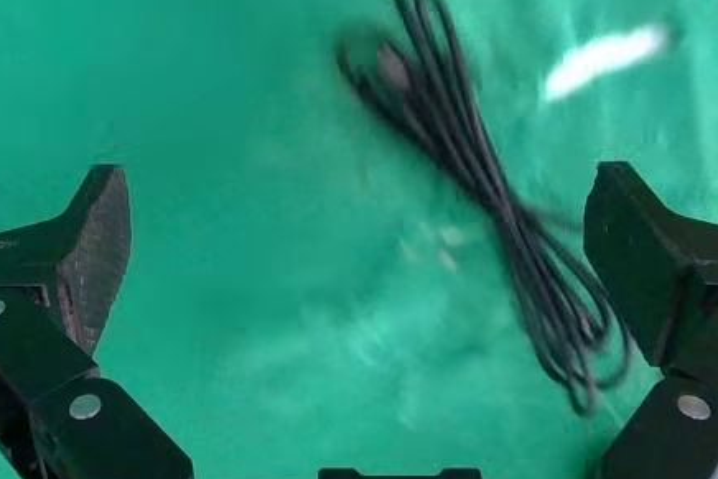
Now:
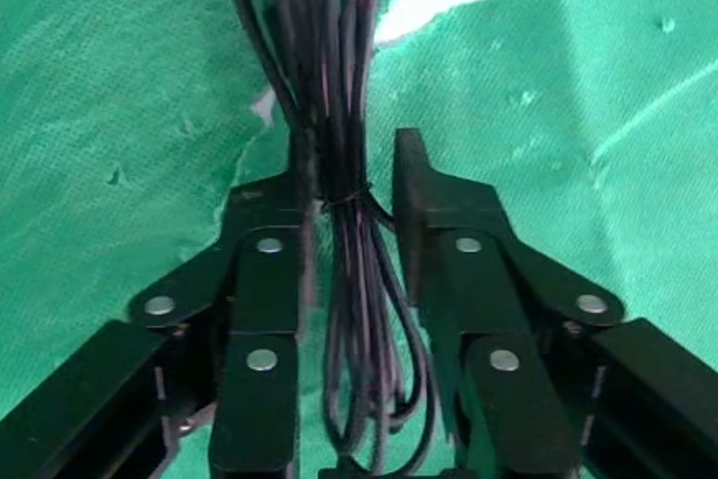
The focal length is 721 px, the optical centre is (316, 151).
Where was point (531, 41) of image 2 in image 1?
[665, 97]
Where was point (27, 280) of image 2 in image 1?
[287, 251]
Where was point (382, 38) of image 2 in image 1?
[554, 88]
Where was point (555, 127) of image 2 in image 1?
[681, 165]
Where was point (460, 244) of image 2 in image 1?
on the gripper
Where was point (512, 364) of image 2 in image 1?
on the gripper
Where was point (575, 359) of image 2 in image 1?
on the gripper
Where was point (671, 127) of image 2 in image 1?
out of view
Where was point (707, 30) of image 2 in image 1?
out of view
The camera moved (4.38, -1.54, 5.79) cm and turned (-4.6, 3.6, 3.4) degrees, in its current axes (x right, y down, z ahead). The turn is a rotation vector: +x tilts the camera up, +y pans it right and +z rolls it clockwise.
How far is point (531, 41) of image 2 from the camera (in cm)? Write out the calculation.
Match in image 1: (665, 97)
Lens distortion: small
Corrected for the turn = (665, 97) rotated by (4.6, -3.6, -3.4) degrees = (609, 22)
Parallax in x = 609 - 531 = 78 px
Pixels from centre = 609 - 316 = 293 px
Depth = (focal length * move right - pixels from centre * move ahead) / parallax = (721 * 4.38 - 293 * 5.79) / 78 = (3157.98 - 1696.47) / 78 = 1461.51 / 78 = 18.7 cm
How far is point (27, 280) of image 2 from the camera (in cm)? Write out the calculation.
Match in image 1: (287, 251)
Lens distortion: small
Corrected for the turn = (287, 251) rotated by (4.6, -3.6, -3.4) degrees = (246, 196)
Parallax in x = 246 - 27 = 219 px
Pixels from centre = 246 - 316 = -70 px
Depth = (focal length * move right - pixels from centre * move ahead) / parallax = (721 * 4.38 - (-70) * 5.79) / 219 = (3157.98 - (-405.3)) / 219 = 3563.28 / 219 = 16.3 cm
